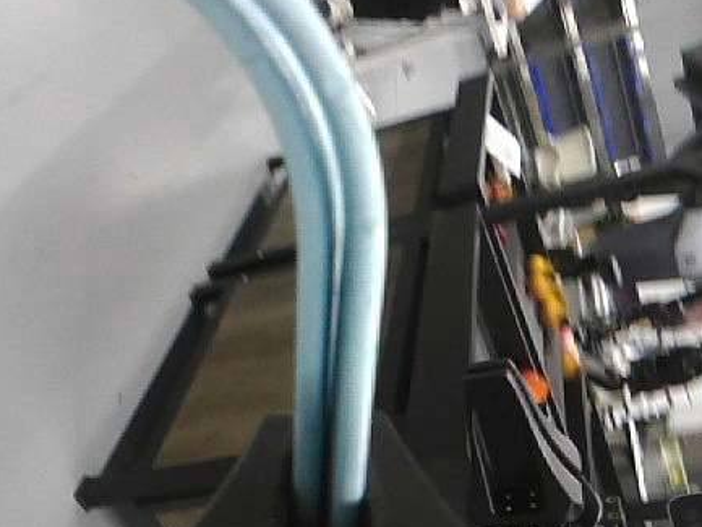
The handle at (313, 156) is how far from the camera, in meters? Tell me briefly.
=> About 0.09 meters from the camera.
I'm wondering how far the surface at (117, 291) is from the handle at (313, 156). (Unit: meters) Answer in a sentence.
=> I get 1.71 meters.
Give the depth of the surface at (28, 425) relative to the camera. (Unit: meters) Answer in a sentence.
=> Its depth is about 1.40 meters.
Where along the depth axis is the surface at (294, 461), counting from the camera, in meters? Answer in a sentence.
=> The camera is 0.10 meters from the surface at (294, 461).
